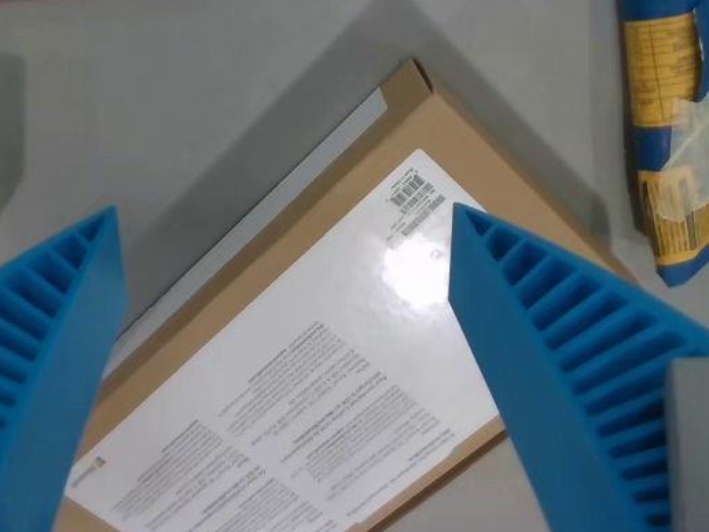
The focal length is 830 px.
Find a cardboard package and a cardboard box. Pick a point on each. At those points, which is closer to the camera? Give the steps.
Cardboard package: at (311, 391), depth ≈ 39.3 cm
Cardboard box: at (423, 120), depth ≈ 33.8 cm
Depths: 33.8 < 39.3
Closer to the camera: cardboard box
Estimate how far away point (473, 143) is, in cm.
34.1
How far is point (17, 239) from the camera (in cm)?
42.5
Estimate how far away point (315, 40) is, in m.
0.384
